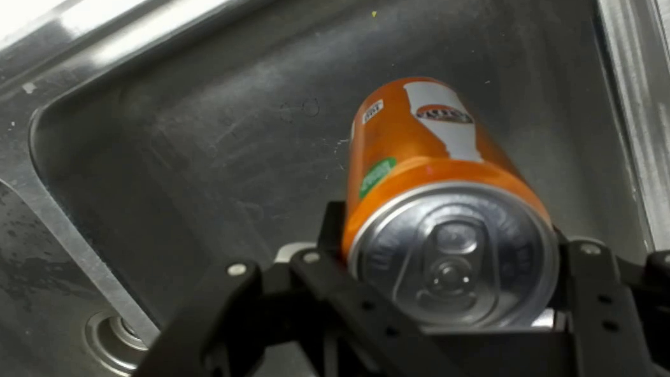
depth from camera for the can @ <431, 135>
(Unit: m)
0.140m

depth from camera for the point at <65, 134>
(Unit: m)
0.313m

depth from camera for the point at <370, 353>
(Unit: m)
0.084m

